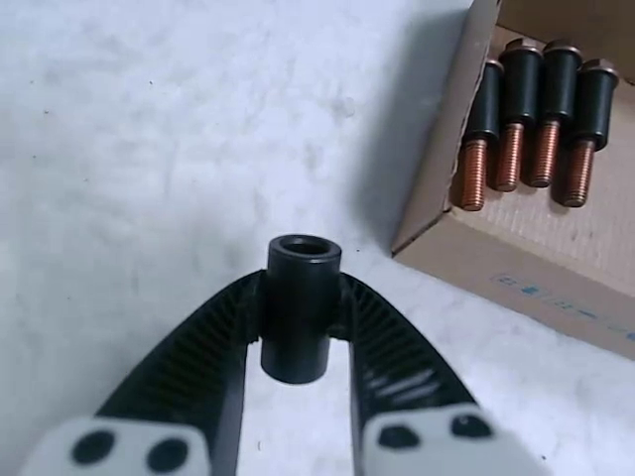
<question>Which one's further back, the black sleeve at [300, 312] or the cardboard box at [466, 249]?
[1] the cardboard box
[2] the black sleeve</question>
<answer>[1] the cardboard box</answer>
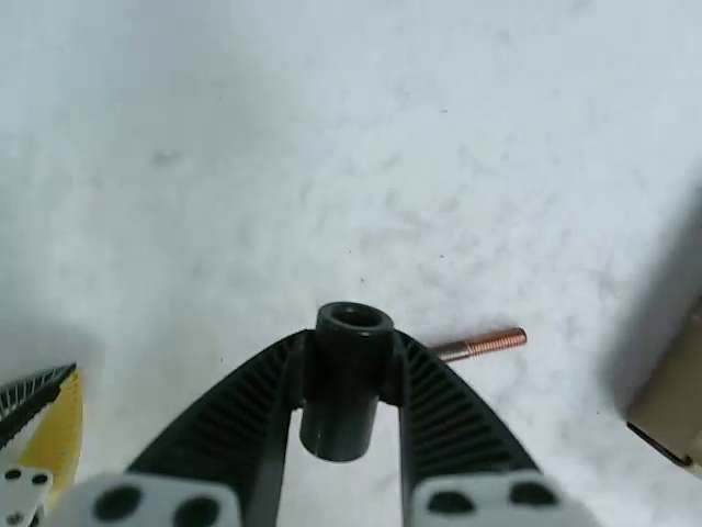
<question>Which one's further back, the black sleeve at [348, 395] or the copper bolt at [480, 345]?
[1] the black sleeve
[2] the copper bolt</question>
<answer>[2] the copper bolt</answer>
